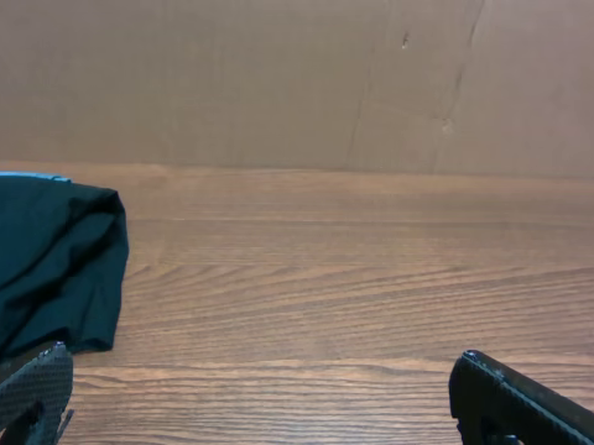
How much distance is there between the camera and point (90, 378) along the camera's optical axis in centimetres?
26.9

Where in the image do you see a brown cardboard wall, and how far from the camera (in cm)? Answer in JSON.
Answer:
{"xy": [264, 74], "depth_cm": 56.0}

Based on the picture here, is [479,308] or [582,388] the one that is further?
[479,308]

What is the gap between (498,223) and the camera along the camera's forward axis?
0.552m

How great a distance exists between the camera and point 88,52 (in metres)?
0.504

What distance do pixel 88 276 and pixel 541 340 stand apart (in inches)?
15.66

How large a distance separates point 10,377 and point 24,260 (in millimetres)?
266

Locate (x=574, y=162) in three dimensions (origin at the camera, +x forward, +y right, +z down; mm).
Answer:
(727, 476, -103)

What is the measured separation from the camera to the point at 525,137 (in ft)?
2.249

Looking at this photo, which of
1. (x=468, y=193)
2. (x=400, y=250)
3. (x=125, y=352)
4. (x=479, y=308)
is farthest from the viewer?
(x=468, y=193)

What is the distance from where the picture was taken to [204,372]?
0.940ft

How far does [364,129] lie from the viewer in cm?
62.7

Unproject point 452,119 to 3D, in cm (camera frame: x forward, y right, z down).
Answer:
(64.5, 24.0, -16.1)

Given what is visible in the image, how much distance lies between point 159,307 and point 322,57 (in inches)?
16.06

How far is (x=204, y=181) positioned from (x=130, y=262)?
0.205 m

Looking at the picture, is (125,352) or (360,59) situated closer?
(125,352)

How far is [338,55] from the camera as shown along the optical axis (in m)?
0.565

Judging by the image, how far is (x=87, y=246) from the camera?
0.340m
